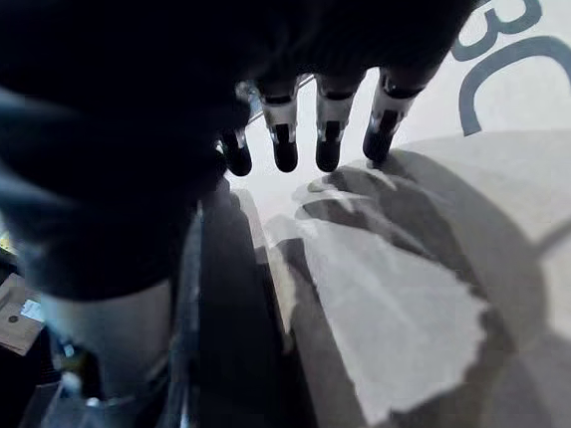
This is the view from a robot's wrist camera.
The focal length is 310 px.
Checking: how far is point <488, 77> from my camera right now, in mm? 155 millimeters
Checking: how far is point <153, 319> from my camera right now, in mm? 74 millimeters
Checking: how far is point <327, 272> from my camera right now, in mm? 146 millimeters
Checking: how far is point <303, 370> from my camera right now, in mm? 128 millimeters
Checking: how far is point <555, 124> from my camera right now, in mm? 121 millimeters
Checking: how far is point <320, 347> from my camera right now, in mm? 129 millimeters
